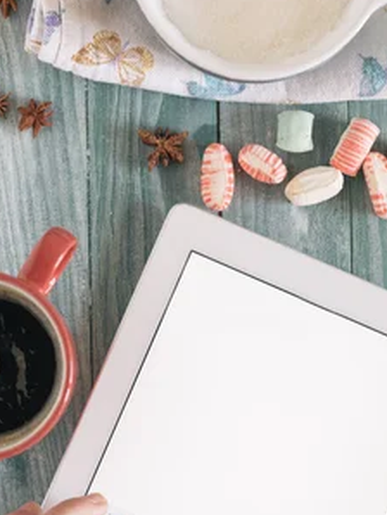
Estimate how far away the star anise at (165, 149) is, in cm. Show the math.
Endpoints: (138, 138), (186, 138)
Actual size ≈ 3.6 cm
Size in the image = 186 - 138 = 48 px
Focal length ≈ 960 px
Depth = focal length * actual size / size in the image = 960 * 3.6 / 48 = 72.0 cm
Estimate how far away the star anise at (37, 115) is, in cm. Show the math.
Endpoints: (34, 99), (34, 137)
Actual size ≈ 2.8 cm
Size in the image = 137 - 99 = 38 px
Depth = focal length * actual size / size in the image = 960 * 2.8 / 38 = 70.7 cm
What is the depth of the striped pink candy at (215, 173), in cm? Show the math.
Endpoints: (217, 143), (217, 213)
Actual size ≈ 5.3 cm
Size in the image = 213 - 143 = 70 px
Depth = focal length * actual size / size in the image = 960 * 5.3 / 70 = 72.7 cm
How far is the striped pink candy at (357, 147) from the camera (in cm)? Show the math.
Endpoints: (369, 120), (339, 172)
Actual size ≈ 4.4 cm
Size in the image = sqrt((369 - 339)^2 + (172 - 120)^2) = 60 px
Depth = focal length * actual size / size in the image = 960 * 4.4 / 60 = 70.4 cm
